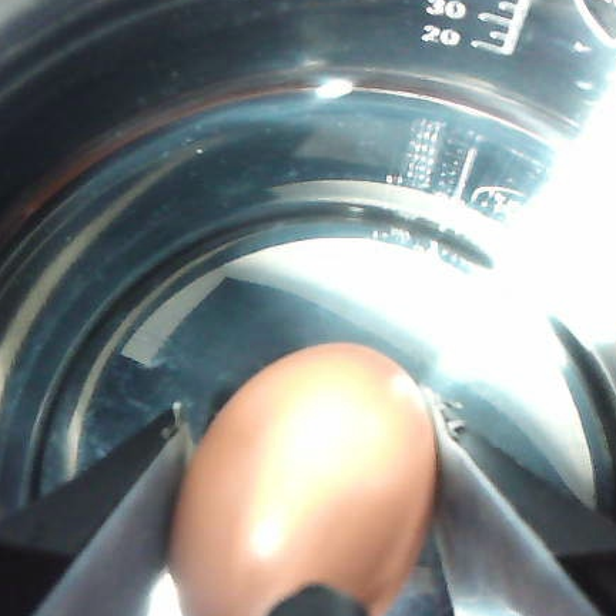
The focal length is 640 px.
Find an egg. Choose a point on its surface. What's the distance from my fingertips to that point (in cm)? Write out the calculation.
Where the fingertips would meet: pixel (306, 421), depth ≈ 13.4 cm
Egg: pixel (307, 492), depth ≈ 9.5 cm
Forward = object depth - fingertip depth = 9.5 - 13.4 = -3.9 cm
Right of the fingertips ≈ 0.0 cm
Down from the fingertips ≈ 0.3 cm
Distance = √(forward² + right² + down²) = √((-3.9)² + 0.0² + 0.3²) = 3.9 cm
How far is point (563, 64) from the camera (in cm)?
11.4
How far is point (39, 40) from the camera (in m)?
0.108
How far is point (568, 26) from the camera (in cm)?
10.6
